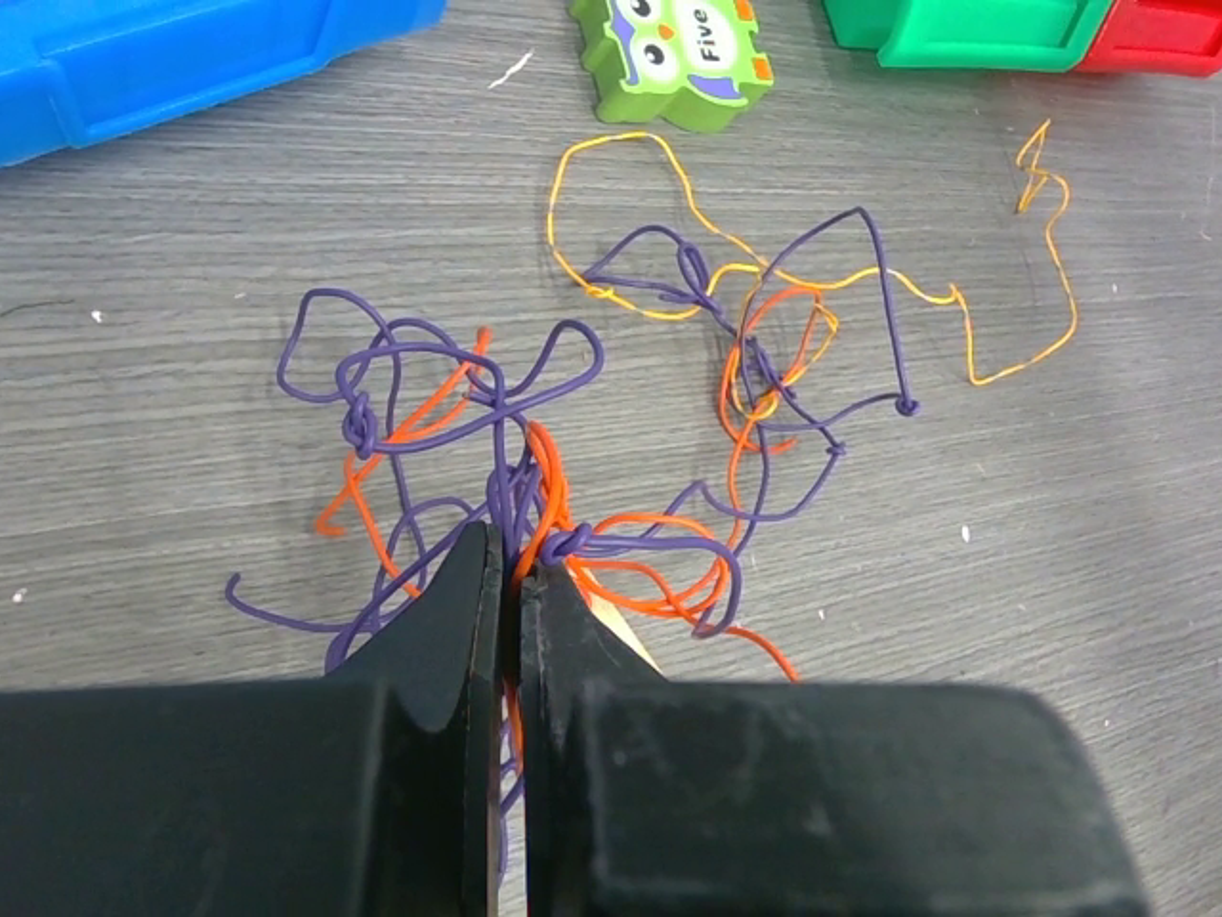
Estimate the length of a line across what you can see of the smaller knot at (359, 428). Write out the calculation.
Actual size: about 1.7 cm
Opposite edges: (359, 392), (359, 457)
Size in the image = 457 - 392 = 65 px
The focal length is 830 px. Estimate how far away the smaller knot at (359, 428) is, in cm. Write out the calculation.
Distance from the camera = focal length * actual size / size in the image = 830 * 1.7 / 65 = 21.7 cm
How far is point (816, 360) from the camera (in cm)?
30.6
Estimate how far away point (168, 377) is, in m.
0.217
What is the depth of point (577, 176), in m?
0.283
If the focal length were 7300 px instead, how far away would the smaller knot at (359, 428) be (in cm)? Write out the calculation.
Distance from the camera = focal length * actual size / size in the image = 7300 * 1.7 / 65 = 190.9 cm
